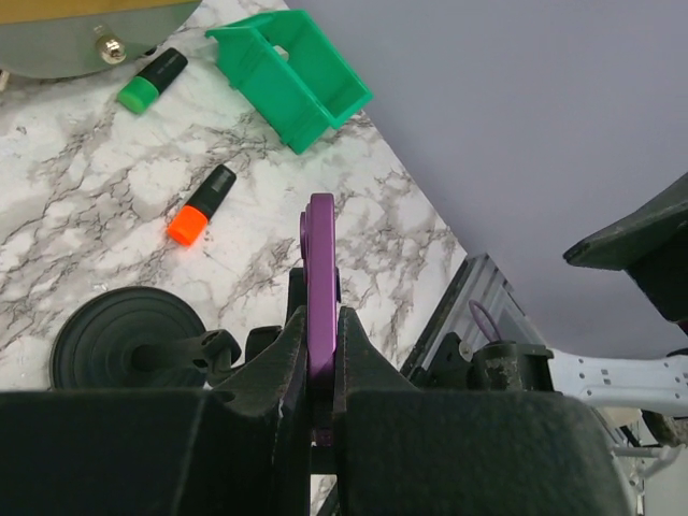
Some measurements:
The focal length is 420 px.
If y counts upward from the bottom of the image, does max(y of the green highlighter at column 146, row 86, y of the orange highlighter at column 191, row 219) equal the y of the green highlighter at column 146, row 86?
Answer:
Yes
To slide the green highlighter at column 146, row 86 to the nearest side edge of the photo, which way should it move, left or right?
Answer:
Left
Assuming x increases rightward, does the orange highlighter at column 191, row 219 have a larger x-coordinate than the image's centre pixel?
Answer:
No
